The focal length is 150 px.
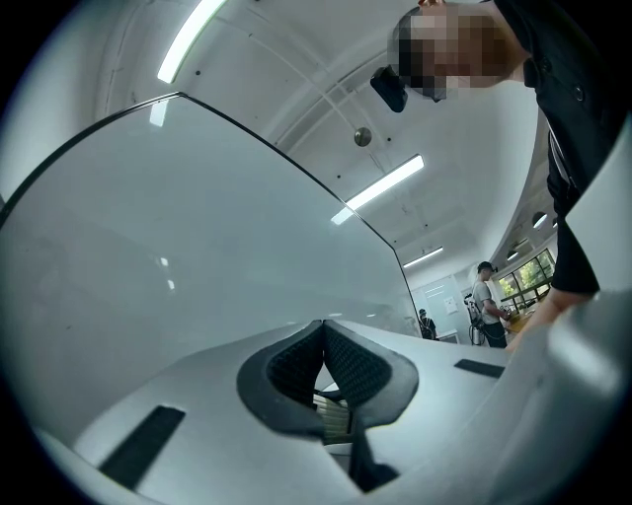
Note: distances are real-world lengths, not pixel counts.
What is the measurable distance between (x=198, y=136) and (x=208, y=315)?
323mm

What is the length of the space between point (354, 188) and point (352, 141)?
91.8 cm

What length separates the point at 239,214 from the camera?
0.685 feet

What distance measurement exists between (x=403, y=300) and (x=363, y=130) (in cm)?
145.8

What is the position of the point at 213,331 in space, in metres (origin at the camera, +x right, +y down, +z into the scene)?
(-0.106, 0.082, 0.121)

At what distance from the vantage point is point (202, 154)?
19.6cm

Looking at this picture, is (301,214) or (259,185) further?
(301,214)

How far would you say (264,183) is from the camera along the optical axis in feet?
0.93

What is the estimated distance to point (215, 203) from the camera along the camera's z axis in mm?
185

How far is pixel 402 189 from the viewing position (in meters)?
2.80

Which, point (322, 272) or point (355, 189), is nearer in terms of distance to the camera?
point (322, 272)

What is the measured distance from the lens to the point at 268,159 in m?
0.34

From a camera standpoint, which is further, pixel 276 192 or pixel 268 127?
pixel 268 127

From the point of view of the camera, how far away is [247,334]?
5.66 inches

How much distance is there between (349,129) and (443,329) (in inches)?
243.41

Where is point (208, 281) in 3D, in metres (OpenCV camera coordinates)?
(-0.121, 0.034, 0.140)

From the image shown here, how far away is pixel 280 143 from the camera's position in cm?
164.5

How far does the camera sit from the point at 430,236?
13.918 ft

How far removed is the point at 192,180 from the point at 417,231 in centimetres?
506.0

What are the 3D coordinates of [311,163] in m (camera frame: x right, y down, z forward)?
(-0.114, -1.374, 2.133)

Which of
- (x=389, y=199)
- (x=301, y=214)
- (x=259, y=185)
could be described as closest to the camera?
(x=259, y=185)

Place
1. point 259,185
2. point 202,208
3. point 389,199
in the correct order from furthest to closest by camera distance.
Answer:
1. point 389,199
2. point 259,185
3. point 202,208

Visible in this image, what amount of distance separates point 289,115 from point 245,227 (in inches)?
76.19
